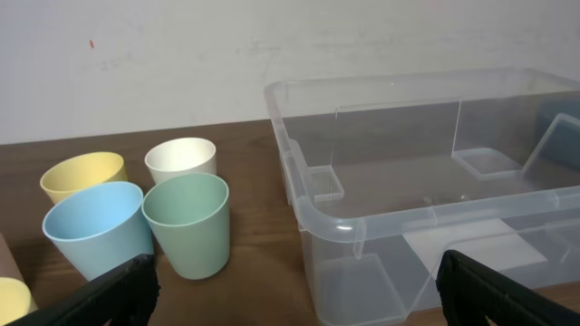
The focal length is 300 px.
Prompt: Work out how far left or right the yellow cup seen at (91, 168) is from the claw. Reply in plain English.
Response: Something like 23.0 centimetres to the left.

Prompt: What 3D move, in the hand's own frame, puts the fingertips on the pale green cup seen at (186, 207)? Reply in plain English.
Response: You'd move 11.1 centimetres to the left, 10.6 centimetres down and 18.7 centimetres forward.

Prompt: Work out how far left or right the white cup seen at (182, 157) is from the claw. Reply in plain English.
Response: Something like 13.5 centimetres to the left.

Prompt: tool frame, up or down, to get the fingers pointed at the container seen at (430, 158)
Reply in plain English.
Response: For pointing at the container seen at (430, 158), the required vertical shift in gripper coordinates is down.

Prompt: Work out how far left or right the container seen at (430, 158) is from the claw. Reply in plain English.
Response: Something like 21.9 centimetres to the right.

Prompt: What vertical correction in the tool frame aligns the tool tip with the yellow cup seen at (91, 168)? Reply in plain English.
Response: In the end effector's frame, the vertical correction needed to align with the yellow cup seen at (91, 168) is 8.1 centimetres down.

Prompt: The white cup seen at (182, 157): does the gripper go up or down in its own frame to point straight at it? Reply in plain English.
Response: In the tool frame, pointing straight at the white cup seen at (182, 157) requires the gripper to move down.

